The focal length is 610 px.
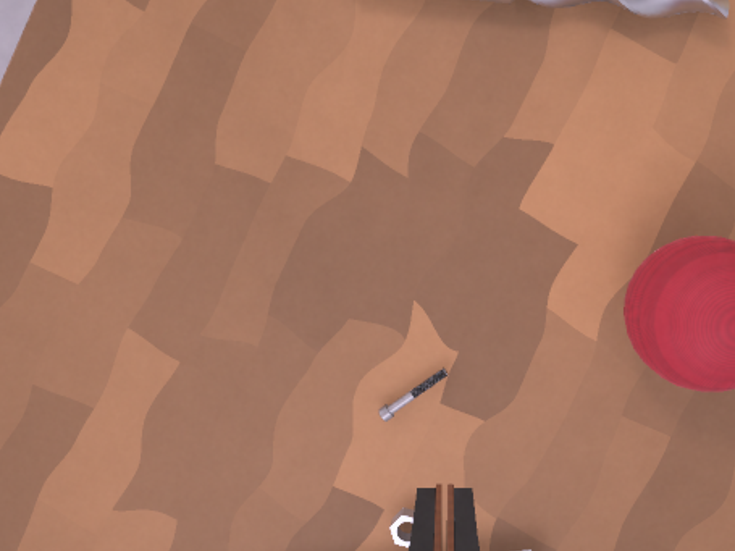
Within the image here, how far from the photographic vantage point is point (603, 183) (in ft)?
0.580

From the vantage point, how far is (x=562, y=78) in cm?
17.5

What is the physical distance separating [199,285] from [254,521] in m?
0.078

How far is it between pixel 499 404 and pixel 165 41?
152 mm

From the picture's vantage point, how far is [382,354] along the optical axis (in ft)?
0.635

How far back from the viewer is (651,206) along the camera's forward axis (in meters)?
0.175

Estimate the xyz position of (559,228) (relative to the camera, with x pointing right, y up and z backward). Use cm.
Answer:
(6.0, 1.4, -18.1)

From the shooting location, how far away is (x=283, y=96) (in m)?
0.188

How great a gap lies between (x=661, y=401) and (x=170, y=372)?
156mm

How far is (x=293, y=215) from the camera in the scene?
0.192 metres

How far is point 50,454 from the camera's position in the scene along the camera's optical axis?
0.699 ft

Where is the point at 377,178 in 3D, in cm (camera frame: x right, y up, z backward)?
(0.4, 3.0, -18.7)

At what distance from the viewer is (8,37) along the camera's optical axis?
3.706 feet
